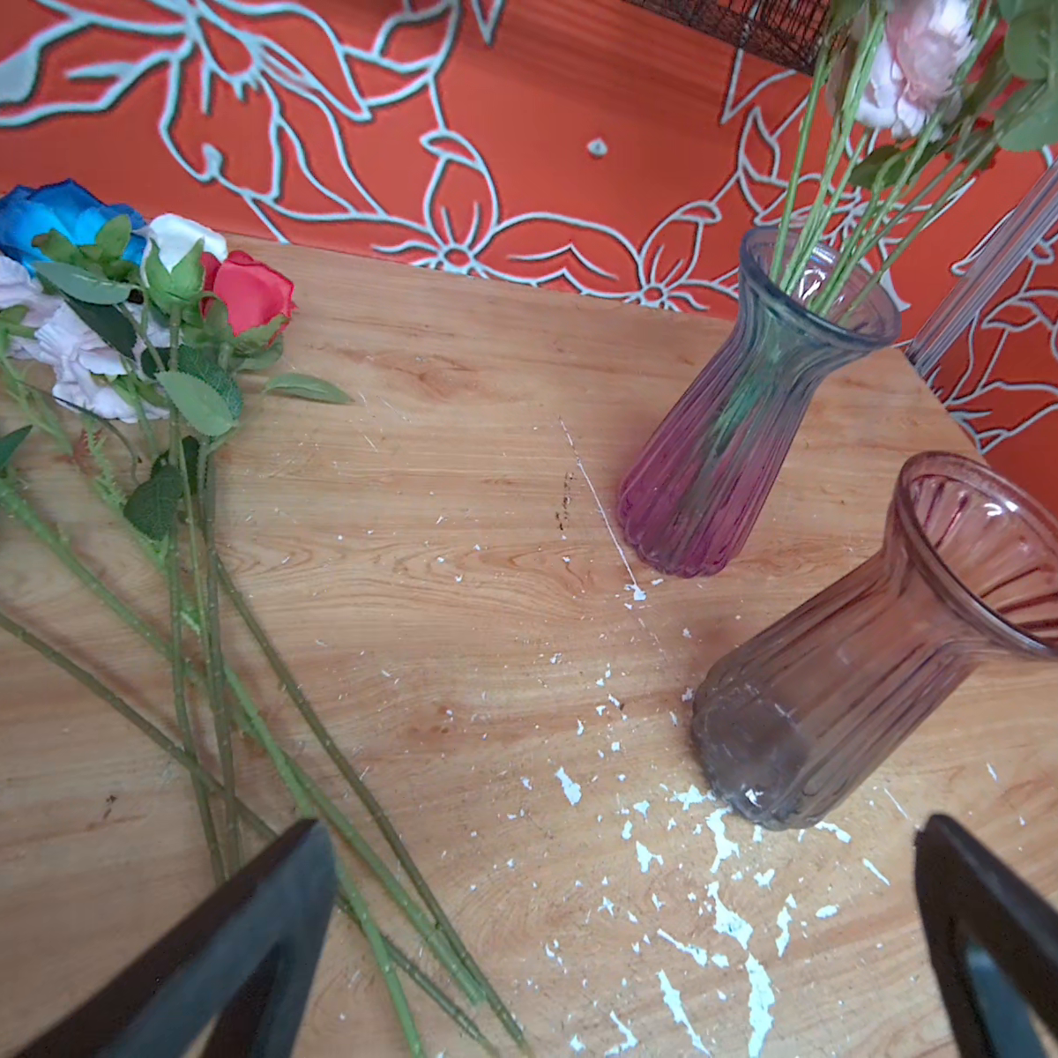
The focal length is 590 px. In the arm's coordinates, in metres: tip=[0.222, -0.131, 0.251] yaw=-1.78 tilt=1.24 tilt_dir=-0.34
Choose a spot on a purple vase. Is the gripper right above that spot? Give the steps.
Purple vase: at (703, 475)
Going straight down, the gripper lands at: (427, 1006)
Gap right in the image ≈ 0.116 m
Gap up in the image ≈ 0.261 m
Image right, in the arm's axes = (cos(yaw), sin(yaw)) = (cos(-1.78), sin(-1.78)) = (-0.208, -0.978)
Image up, in the arm's axes = (-sin(yaw), cos(yaw)) = (0.978, -0.208)
Move = gap right × image right + gap up × image up = 0.116 × (-0.208, -0.978) + 0.261 × (0.978, -0.208) = (0.231, -0.168) m
Goal = tip + move = (0.222, -0.131) + (0.231, -0.168) = (0.453, -0.299) m
Distance to move = √(0.231² + (-0.168)²) = 0.286 m
Lined up (within 0.02 m)? 0.286 ≥ 0.02, so no
